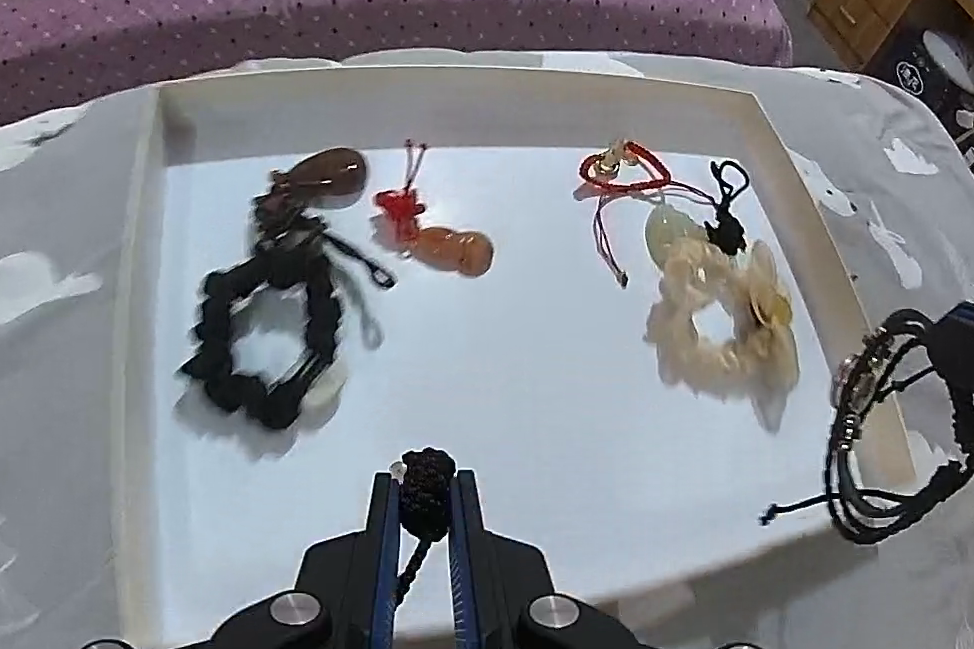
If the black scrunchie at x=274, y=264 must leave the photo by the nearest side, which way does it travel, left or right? Left
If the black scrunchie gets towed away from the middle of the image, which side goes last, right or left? Right
